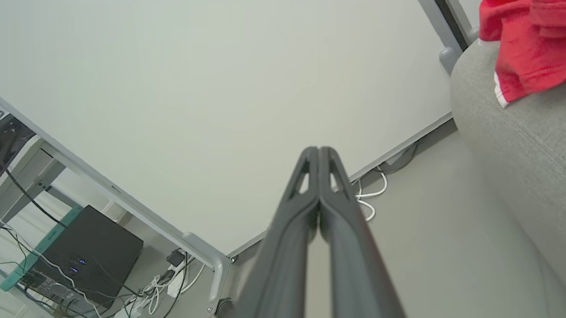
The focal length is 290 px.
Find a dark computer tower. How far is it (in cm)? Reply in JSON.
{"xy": [94, 250], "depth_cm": 174.7}
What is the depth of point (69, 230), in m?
1.693
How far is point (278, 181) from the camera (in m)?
0.877
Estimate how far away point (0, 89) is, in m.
0.702
